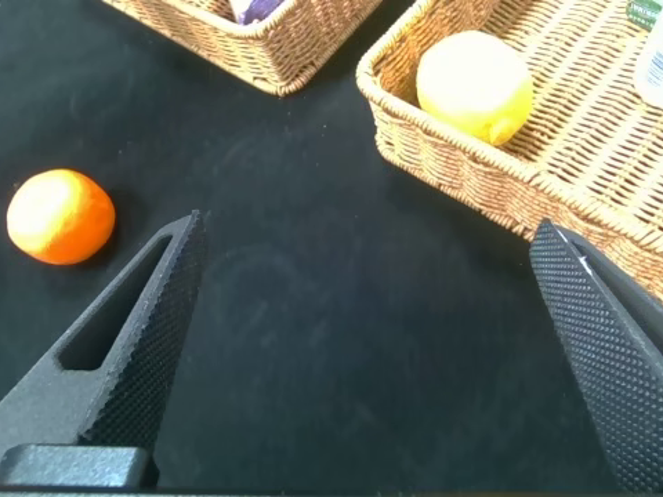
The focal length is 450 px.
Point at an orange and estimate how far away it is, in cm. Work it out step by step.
Pixel: (60, 211)
Opposite edges: (16, 194), (106, 239)
Size in pixels = √((106 - 16)² + (239 - 194)²) = 101 px
Physical size ≈ 7.4 cm
Distance from the camera = focal length × physical size / size in pixels = 450 × 7.4 / 101 = 33.0 cm
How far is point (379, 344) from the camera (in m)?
0.272
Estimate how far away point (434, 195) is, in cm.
30.4
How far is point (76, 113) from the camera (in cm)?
45.1
